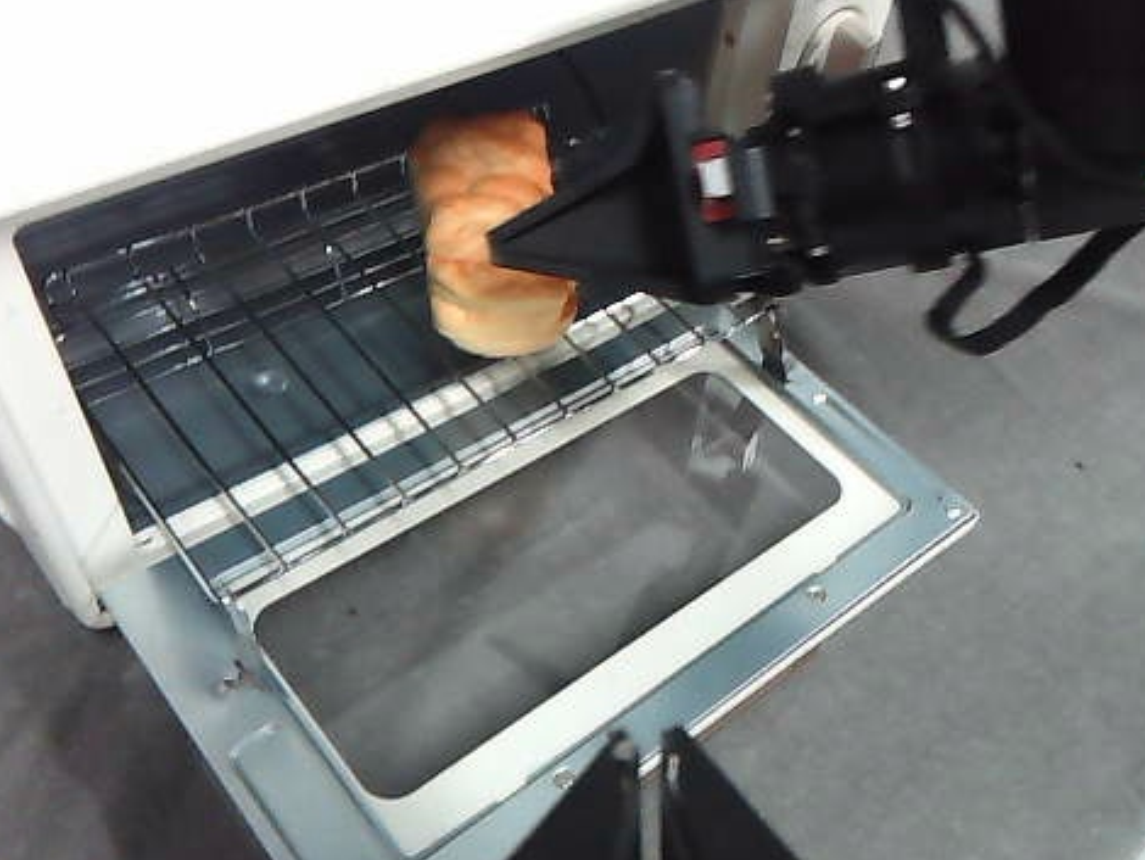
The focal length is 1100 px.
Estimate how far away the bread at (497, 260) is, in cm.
41.9
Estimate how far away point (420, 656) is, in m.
0.422
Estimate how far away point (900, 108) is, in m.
0.308
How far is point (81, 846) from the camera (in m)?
0.364
